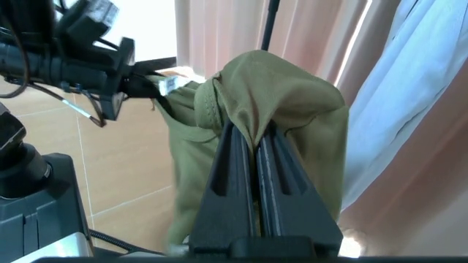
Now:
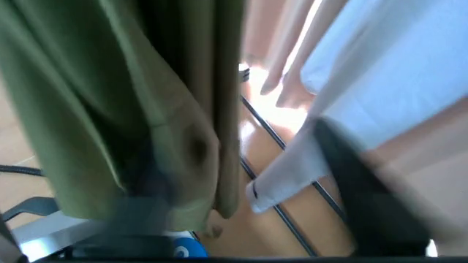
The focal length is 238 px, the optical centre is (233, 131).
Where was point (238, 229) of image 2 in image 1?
out of view
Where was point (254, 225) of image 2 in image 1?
out of view
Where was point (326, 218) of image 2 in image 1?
out of view
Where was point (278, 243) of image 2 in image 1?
out of view
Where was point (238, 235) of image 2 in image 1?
out of view
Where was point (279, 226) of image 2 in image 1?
out of view
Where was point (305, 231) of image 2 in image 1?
out of view
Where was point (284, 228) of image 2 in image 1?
out of view
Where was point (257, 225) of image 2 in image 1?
out of view
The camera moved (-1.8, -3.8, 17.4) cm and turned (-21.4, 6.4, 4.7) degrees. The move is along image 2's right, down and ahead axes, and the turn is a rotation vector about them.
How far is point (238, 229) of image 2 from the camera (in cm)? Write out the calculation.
Same point in image 1: out of view, so can't triangulate
Estimated depth ≈ 70.0 cm
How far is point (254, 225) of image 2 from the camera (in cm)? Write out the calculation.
Same point in image 1: out of view, so can't triangulate
Estimated depth ≈ 70.8 cm
